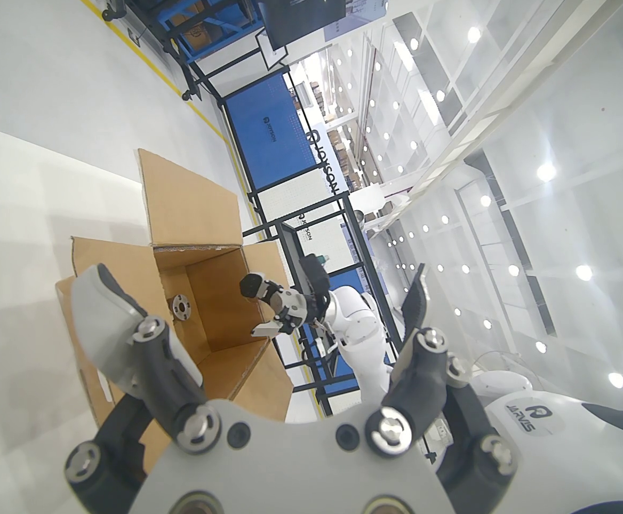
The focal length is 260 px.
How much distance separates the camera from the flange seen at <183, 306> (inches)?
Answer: 20.3 inches
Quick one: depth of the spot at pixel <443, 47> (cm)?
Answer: 400.3 centimeters
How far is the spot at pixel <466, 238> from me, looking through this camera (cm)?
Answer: 532.1 centimeters
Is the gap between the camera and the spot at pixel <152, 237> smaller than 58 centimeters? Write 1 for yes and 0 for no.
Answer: 1
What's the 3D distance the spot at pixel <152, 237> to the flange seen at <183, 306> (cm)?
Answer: 27.6 centimeters
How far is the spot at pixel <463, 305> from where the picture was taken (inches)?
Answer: 226.3 inches
